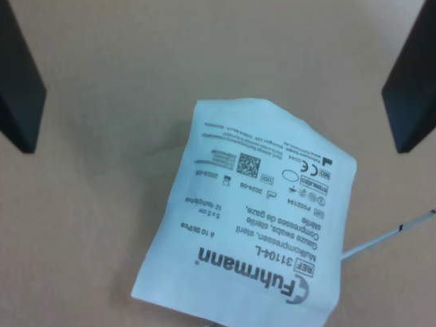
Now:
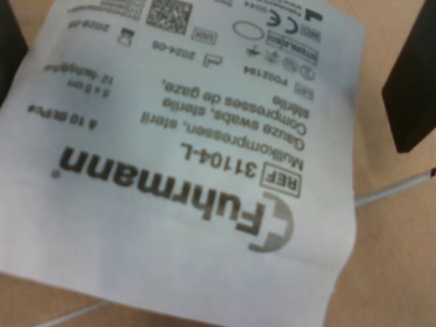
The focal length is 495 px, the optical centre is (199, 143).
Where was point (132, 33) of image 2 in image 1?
[229, 178]
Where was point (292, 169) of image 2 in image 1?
[310, 261]
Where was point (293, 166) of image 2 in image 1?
[310, 259]
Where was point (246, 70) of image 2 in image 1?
[288, 201]
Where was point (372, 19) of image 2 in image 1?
[364, 123]
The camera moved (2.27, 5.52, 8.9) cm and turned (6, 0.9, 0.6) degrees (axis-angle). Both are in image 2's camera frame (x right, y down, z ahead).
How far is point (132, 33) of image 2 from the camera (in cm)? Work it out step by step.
Same point in image 1: (229, 178)
Lens distortion: small
Corrected for the turn = (229, 178) rotated by (-6, -0.9, -0.6) degrees = (222, 230)
Disparity in y = 230 − 33 = 197 px
Pixels from centre = 230 − 143 = 87 px
Depth = (focal length × move down − pixels from centre × move ahead) ÷ disparity = (495 × 5.52 − 87 × 8.9) ÷ 197 = (2732.4 − 774.3) ÷ 197 = 1958.1 ÷ 197 = 9.9 cm
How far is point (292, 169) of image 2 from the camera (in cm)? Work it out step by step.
Same point in image 1: (310, 261)
Lens distortion: small
Corrected for the turn = (310, 261) rotated by (-6, -0.9, -0.6) degrees = (307, 316)
Disparity in y = 316 − 169 = 147 px
Pixels from centre = 316 − 143 = 173 px
Depth = (focal length × move down − pixels from centre × move ahead) ÷ disparity = (495 × 5.52 − 173 × 8.9) ÷ 147 = (2732.4 − 1539.7) ÷ 147 = 1192.7 ÷ 147 = 8.1 cm
